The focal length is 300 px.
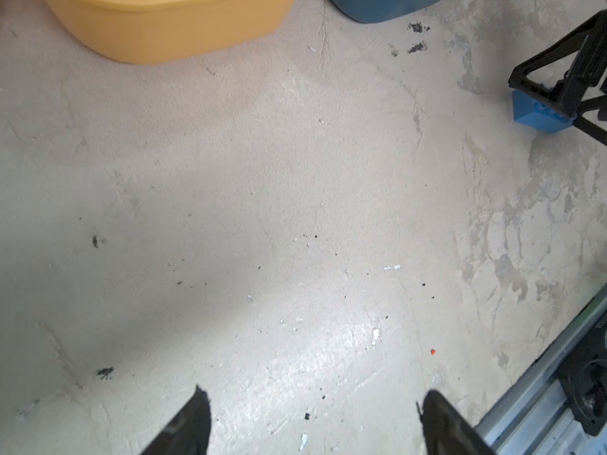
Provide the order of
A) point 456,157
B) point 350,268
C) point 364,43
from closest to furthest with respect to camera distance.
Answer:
point 350,268 < point 364,43 < point 456,157

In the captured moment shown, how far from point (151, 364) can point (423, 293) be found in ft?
0.628

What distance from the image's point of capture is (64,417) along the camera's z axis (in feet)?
0.512

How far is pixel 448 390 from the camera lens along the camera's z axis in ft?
0.760

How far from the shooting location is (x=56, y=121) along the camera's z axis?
16.9cm

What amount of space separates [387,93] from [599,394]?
335mm

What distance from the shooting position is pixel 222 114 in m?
0.197

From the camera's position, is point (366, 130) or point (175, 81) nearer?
point (175, 81)

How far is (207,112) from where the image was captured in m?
0.195

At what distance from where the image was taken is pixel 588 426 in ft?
0.870

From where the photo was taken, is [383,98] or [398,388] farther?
[383,98]

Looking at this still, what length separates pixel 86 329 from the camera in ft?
0.535

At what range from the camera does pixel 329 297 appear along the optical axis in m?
0.207

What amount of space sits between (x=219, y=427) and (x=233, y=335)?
4.9cm

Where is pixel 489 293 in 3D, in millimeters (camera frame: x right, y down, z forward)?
(165, 55, 258)

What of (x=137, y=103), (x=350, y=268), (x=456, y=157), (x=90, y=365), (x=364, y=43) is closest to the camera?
(x=90, y=365)

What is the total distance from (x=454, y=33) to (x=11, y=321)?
1.219 feet

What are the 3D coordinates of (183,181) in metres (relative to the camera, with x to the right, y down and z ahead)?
(-0.071, -0.026, 0.186)

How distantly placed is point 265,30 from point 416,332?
22.5 centimetres

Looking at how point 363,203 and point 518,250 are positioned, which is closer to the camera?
point 363,203

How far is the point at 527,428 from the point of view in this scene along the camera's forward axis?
25.3cm

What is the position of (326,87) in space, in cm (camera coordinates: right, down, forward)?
(1.7, -9.7, 22.4)

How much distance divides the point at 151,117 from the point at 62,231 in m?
0.075
